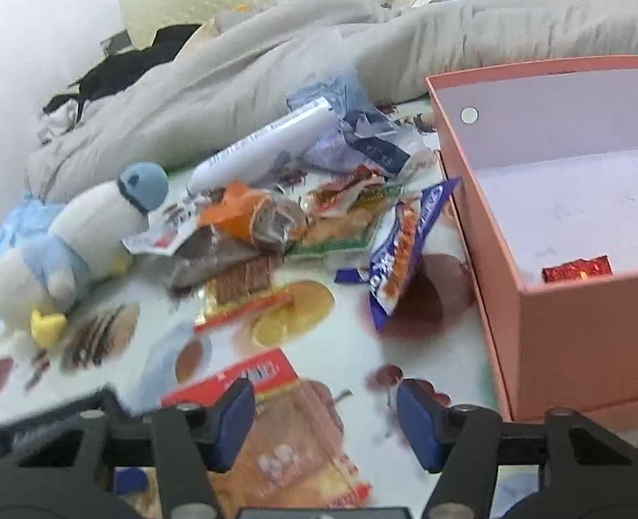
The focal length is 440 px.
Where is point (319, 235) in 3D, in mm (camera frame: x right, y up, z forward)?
(0, 24, 430)

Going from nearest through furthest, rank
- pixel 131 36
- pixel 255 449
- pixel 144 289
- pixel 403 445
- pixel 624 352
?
1. pixel 624 352
2. pixel 403 445
3. pixel 255 449
4. pixel 144 289
5. pixel 131 36

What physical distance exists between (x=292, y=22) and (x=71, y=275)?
679 mm

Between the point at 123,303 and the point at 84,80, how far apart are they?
1.475 metres

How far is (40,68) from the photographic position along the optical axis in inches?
66.21

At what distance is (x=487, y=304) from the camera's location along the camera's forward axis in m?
0.244

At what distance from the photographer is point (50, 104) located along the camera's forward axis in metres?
1.705

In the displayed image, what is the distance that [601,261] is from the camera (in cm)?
27.1

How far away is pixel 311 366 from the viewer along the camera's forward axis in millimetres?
313

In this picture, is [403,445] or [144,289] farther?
[144,289]

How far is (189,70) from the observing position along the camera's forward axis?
75.9 cm

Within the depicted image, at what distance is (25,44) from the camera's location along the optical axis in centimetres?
155.3

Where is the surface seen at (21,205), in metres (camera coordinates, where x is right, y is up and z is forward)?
(-0.808, 0.158, 0.992)

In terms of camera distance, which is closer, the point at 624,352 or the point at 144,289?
the point at 624,352

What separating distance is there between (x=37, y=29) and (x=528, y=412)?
2414 millimetres

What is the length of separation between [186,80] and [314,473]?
0.730 meters

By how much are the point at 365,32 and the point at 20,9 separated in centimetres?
187.8

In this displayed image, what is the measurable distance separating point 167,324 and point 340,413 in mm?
214

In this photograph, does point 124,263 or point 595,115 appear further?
point 124,263

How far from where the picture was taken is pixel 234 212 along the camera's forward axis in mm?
430

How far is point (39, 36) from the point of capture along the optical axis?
1655 millimetres

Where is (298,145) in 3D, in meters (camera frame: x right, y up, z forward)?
(-0.027, 0.148, 0.560)

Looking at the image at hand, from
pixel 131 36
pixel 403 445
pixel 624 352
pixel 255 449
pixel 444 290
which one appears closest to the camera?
pixel 624 352
